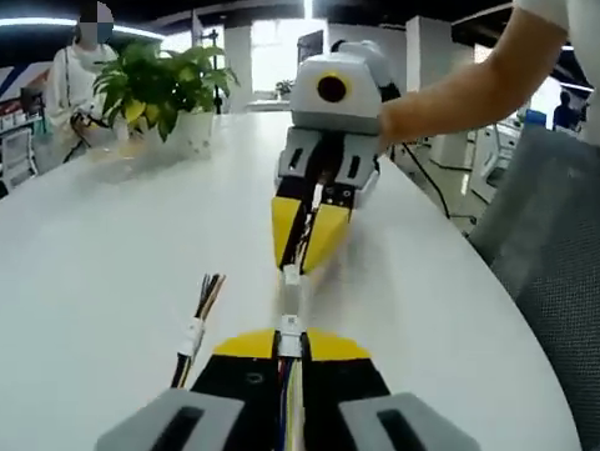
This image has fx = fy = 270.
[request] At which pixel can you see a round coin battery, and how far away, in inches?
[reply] no round coin battery in view
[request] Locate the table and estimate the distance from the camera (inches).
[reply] (72, 260), 9.2 inches
